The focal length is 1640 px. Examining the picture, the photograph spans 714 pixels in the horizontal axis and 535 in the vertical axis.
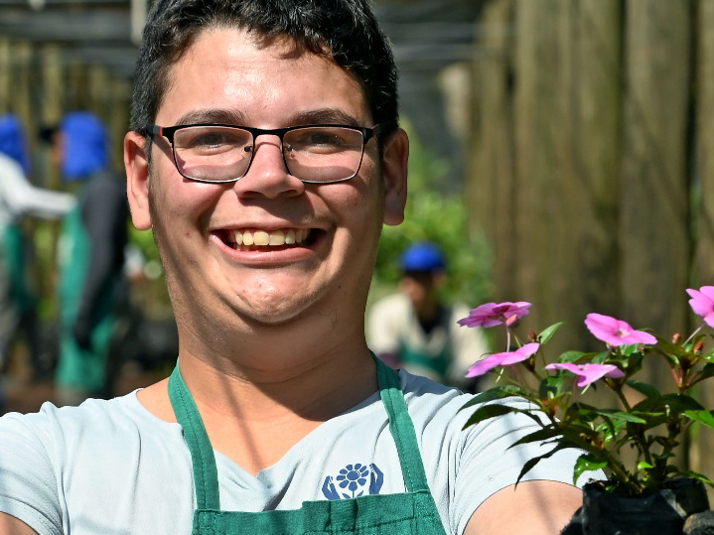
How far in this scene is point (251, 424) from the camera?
7.47ft

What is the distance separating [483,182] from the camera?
18.7 metres

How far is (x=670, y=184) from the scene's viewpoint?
4.94 metres

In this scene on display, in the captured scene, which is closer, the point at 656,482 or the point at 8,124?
the point at 656,482

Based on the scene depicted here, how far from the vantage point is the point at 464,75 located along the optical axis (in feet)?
97.6

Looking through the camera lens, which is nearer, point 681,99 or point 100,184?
point 681,99

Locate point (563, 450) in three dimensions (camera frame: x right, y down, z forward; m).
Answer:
(0.27, 0.24, 2.15)

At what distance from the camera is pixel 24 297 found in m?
12.8

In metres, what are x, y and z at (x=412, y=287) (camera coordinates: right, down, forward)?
(0.29, 0.11, 8.75)

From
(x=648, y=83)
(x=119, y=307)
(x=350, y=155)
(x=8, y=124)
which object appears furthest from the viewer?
(x=8, y=124)

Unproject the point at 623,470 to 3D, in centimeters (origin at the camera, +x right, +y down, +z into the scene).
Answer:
(30, 23, 185)

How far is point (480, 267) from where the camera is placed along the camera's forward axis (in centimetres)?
1791

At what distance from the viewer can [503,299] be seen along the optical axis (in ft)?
45.9

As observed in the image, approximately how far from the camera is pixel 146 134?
2320mm

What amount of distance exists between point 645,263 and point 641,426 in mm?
3018

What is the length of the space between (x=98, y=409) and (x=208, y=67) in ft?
1.64

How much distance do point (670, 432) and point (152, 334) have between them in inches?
587

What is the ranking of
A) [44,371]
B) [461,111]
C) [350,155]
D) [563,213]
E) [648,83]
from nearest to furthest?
[350,155] → [648,83] → [563,213] → [44,371] → [461,111]

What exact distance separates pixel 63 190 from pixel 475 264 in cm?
606

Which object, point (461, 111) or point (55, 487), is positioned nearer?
point (55, 487)

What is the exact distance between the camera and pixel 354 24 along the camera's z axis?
2.22 m

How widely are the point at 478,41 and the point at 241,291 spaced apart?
14.8 m

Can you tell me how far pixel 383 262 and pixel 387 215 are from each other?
51.4 feet
